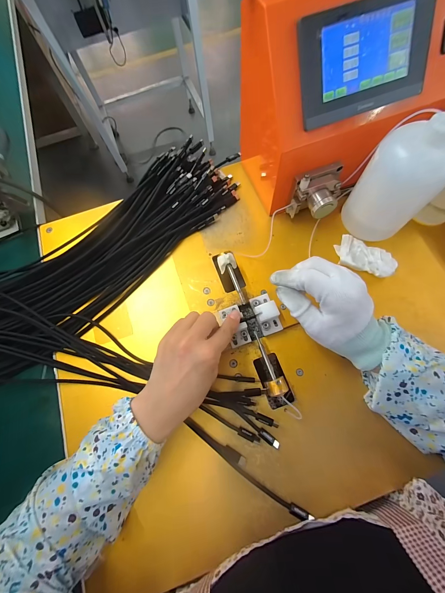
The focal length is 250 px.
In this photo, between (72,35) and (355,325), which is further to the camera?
(72,35)

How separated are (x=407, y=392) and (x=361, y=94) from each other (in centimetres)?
30.3

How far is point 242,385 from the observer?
0.298 m

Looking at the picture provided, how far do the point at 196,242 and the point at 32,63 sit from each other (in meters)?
1.399

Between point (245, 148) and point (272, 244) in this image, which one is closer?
point (272, 244)

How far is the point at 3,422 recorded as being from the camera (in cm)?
29.9

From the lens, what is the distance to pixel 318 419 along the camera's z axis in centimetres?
28.2

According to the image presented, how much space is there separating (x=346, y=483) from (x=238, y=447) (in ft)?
0.392

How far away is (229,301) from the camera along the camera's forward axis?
33.4 cm

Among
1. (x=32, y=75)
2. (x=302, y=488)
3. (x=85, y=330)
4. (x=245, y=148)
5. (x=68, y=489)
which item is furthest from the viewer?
(x=32, y=75)

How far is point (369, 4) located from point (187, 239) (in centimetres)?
29.4

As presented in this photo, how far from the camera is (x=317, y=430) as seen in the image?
0.279 meters

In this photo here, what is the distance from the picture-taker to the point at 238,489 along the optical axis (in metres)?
0.297

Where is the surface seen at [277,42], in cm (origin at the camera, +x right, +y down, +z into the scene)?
(4.9, -22.9, 22.2)

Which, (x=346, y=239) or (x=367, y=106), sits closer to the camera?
(x=367, y=106)

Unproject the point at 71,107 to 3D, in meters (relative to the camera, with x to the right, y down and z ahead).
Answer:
(-0.763, -0.955, 1.246)

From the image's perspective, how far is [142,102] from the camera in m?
1.336

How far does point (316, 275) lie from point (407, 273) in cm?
18.5

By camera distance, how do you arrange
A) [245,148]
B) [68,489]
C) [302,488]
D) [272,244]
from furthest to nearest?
[245,148] > [272,244] > [302,488] > [68,489]

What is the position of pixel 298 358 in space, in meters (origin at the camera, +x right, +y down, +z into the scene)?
(0.094, 0.077, 0.305)

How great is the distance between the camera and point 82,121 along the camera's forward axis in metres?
1.312

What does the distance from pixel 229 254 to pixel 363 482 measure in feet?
0.962

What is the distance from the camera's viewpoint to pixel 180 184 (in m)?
0.368
